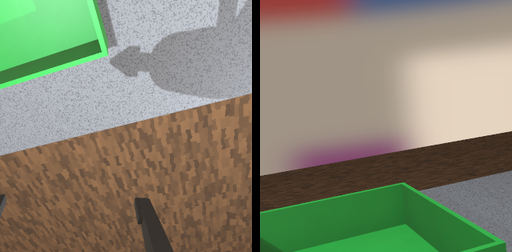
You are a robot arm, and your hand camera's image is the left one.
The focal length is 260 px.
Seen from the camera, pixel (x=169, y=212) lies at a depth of 2.04 m.
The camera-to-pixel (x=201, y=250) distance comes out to 2.37 m.
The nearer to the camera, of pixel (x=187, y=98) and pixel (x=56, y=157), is pixel (x=187, y=98).
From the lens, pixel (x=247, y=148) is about 1.72 m away.
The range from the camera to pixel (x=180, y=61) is 0.48 m.
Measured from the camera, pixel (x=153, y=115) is 0.54 m away.
